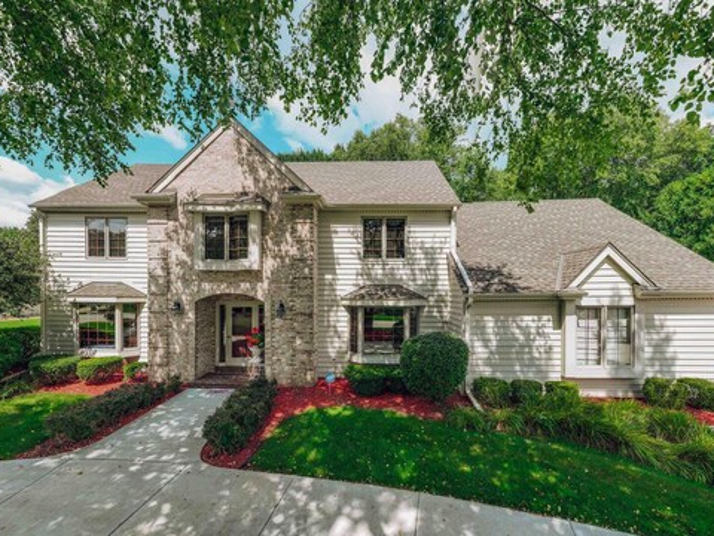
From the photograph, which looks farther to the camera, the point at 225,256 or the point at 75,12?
the point at 225,256

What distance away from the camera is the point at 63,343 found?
489 inches

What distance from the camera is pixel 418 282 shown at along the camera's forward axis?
11.3m

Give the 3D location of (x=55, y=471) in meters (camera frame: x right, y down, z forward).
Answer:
(-5.73, 3.86, 6.12)

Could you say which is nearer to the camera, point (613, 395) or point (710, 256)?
point (613, 395)

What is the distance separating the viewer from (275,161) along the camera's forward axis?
10.5 meters

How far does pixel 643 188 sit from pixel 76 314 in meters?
35.1

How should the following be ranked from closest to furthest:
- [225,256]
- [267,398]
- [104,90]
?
[104,90], [267,398], [225,256]

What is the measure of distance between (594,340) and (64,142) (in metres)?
15.5

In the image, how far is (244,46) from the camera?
5.28 meters

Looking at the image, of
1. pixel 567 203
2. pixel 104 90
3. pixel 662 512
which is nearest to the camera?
pixel 662 512

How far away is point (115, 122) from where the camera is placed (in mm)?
7548

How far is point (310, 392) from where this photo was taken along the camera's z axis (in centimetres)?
1009

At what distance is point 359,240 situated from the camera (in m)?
11.4

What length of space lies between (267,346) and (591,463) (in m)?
8.74

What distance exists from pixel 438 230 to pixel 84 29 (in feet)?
33.0

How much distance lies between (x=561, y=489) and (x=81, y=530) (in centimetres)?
751

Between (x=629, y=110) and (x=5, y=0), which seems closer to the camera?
(x=5, y=0)

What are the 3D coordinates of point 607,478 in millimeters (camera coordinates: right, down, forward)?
(4488, 3769, 5682)

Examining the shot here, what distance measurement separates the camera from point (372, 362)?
10849 millimetres

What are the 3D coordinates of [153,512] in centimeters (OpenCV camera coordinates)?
(-317, 382, 501)

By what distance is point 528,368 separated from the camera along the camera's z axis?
9963 millimetres

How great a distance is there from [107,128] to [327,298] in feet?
24.8
